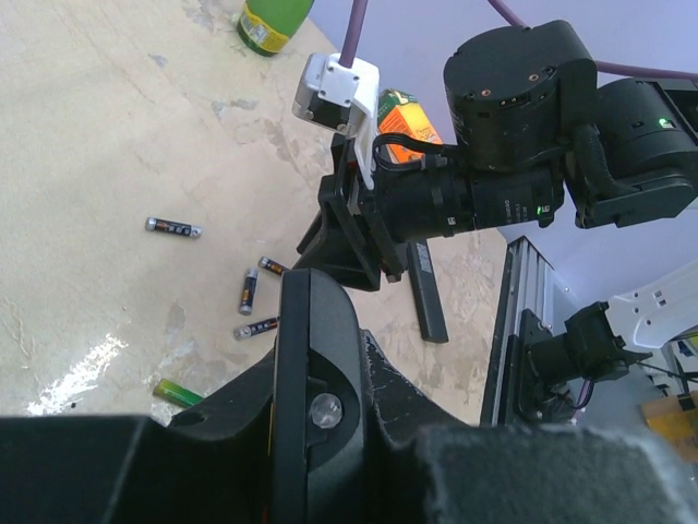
### Which is closer: point (x=468, y=266), point (x=224, y=231)?
Point (x=224, y=231)

### is the camera less than 30 cm away from point (x=295, y=245)
Reply YES or NO.
NO

### Camera distance of point (x=48, y=189)? Roughly is fine.
30 cm

### Report the depth value at point (x=569, y=151). Roughly is fine.
24 cm

### depth from camera for point (x=466, y=228)
Roughly is fine.
28 cm

### the depth at point (x=309, y=449)? Roughly is fine.
8 cm

### Measure the straight-line distance from point (x=295, y=245) to point (x=309, y=449). Roughly is fine.
36 cm

